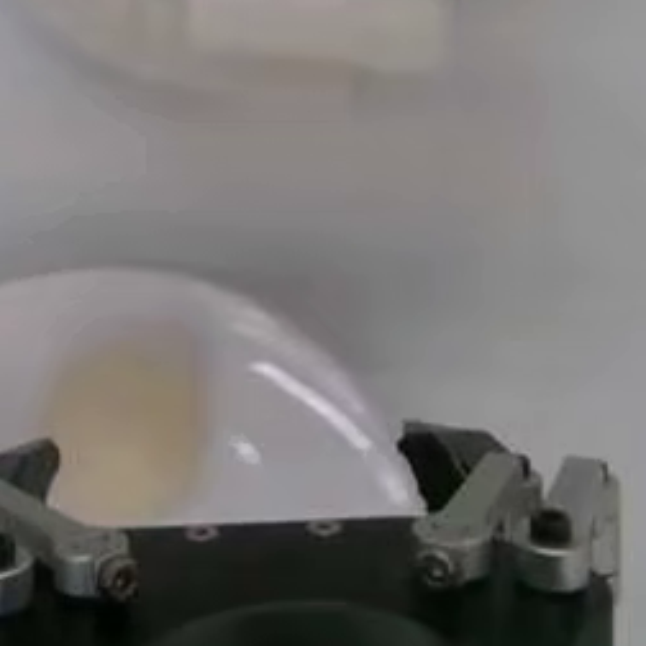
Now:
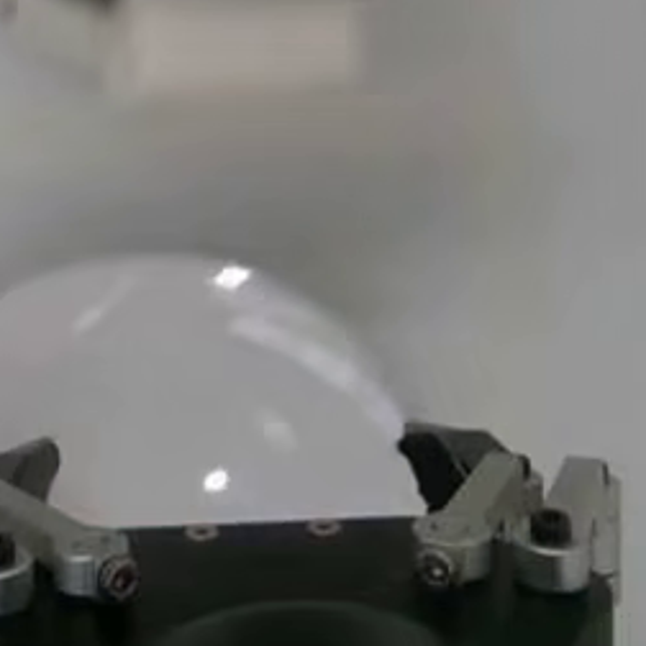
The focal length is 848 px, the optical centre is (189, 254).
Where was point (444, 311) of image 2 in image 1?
[452, 372]
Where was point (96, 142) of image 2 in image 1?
[96, 142]
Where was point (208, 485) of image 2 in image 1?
hidden
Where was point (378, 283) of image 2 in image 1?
[385, 333]
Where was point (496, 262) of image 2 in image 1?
[510, 326]
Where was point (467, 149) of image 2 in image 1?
[491, 201]
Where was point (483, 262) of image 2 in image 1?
[497, 324]
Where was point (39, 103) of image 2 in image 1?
[39, 92]
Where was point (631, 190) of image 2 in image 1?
out of view
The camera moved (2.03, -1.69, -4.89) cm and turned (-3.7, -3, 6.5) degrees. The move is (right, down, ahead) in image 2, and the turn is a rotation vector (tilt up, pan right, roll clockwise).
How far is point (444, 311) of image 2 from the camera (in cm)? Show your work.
Same point in image 1: (452, 372)
Lens distortion: small
Without the rotation = (452, 372) rotated by (3.7, 3, -6.5) degrees = (509, 285)
Shift in x = 509 − 444 = 65 px
Pixels from centre = 509 − 189 = 320 px
Depth = (focal length × move right − pixels from centre × move ahead) ÷ shift = (848 × 2.03 − 320 × (-4.89)) ÷ 65 = (1721.44 − (-1564.8)) ÷ 65 = 3286.24 ÷ 65 = 50.6 cm
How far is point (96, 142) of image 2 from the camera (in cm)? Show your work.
Same point in image 1: (96, 142)
Lens distortion: small
Without the rotation = (96, 142) rotated by (3.7, 3, -6.5) degrees = (125, 95)
Shift in y = 95 − 142 = -47 px
Pixels from centre = 95 − 254 = -159 px
Depth = (focal length × move down − pixels from centre × move ahead) ÷ shift = (848 × (-1.69) − (-159) × (-4.89)) ÷ (-47) = (-1433.12 − 777.51) ÷ (-47) = -2210.63 ÷ (-47) = 47.0 cm
